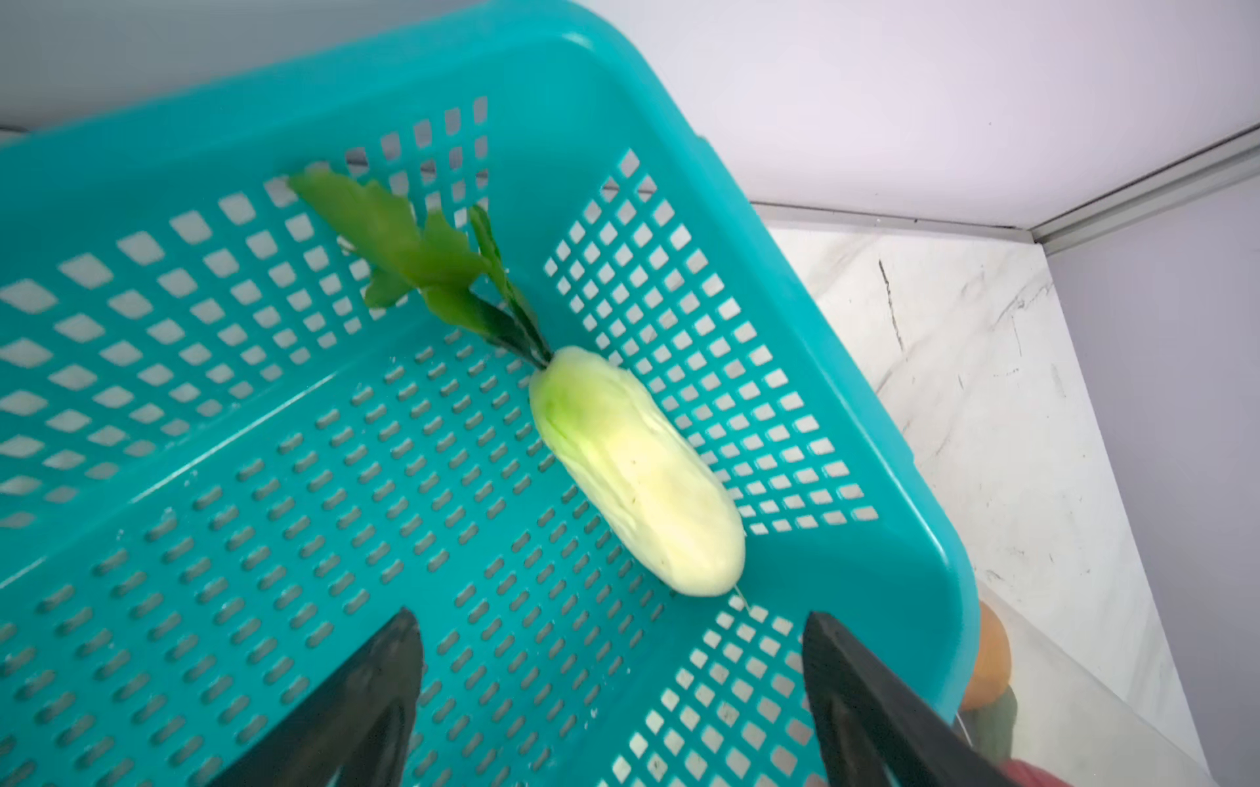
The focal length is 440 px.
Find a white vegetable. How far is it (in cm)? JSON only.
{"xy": [658, 496], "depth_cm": 18.6}
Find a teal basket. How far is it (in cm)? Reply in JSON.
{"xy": [277, 465], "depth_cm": 17.5}
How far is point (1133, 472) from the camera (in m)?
0.466
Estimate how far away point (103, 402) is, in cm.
12.8
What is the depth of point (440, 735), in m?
0.179
